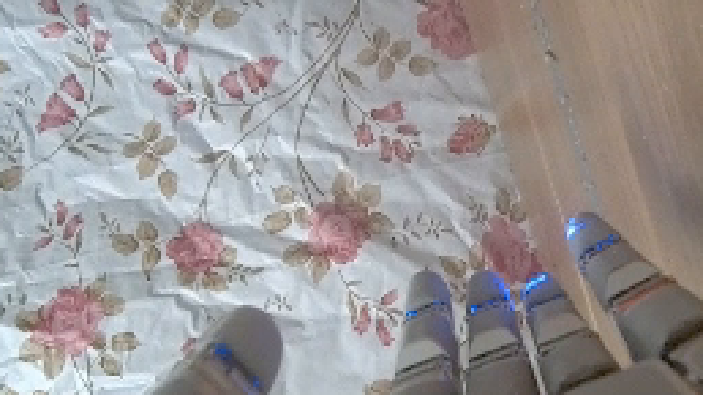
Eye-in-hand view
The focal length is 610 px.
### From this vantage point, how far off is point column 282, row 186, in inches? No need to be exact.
23 in

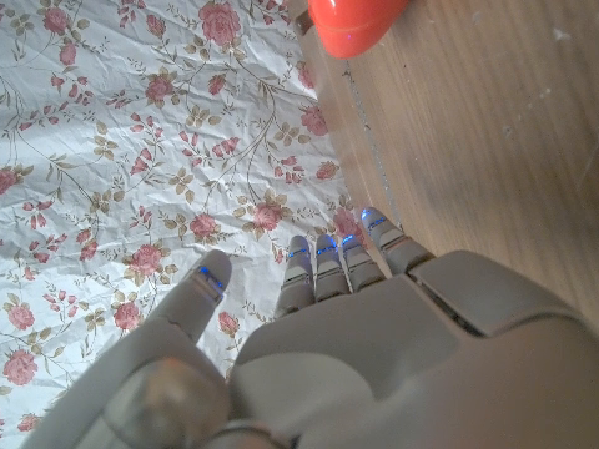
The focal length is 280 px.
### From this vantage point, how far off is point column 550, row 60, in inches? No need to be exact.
3 in

